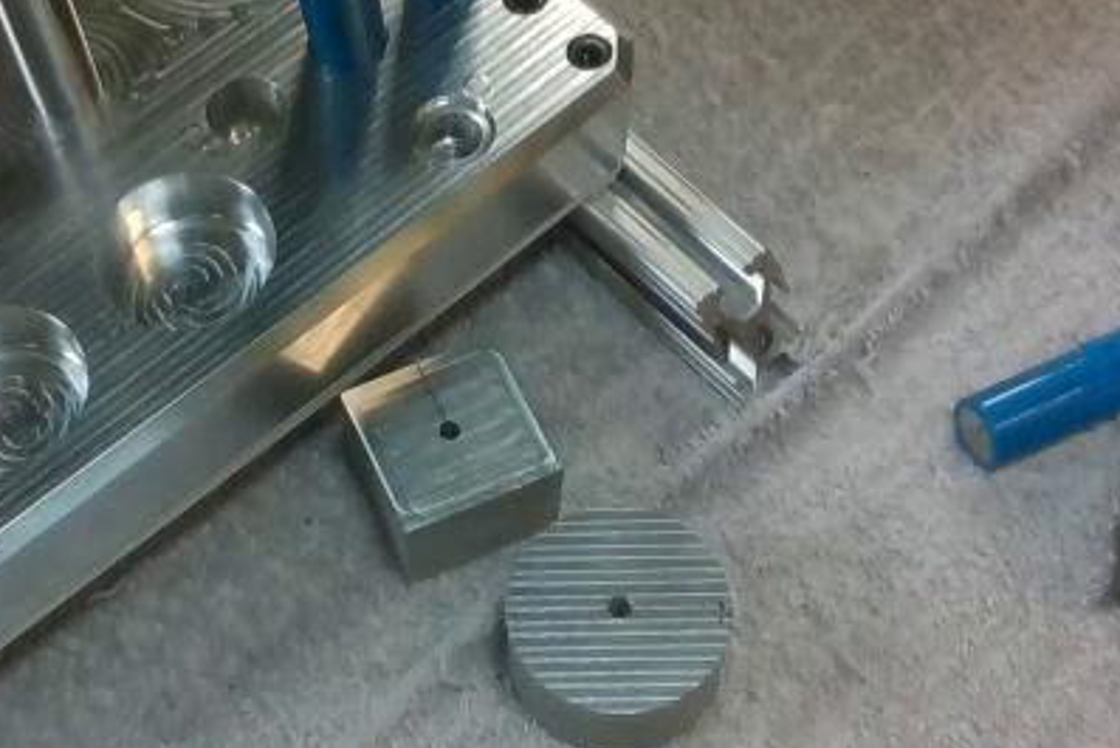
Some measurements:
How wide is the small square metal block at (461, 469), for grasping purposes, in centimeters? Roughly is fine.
4 cm
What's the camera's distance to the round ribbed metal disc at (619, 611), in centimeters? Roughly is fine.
37 cm
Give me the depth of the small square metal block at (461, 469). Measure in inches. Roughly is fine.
15 in
